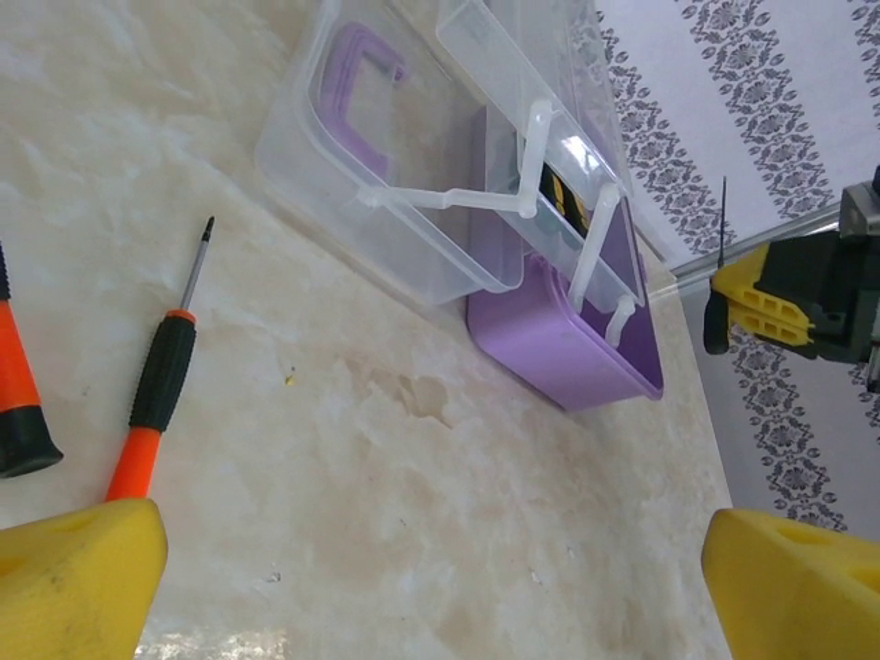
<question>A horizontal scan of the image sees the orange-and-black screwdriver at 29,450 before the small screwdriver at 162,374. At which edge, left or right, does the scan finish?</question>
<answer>right</answer>
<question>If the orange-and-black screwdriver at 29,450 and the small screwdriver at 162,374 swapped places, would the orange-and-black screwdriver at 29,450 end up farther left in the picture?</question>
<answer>no</answer>
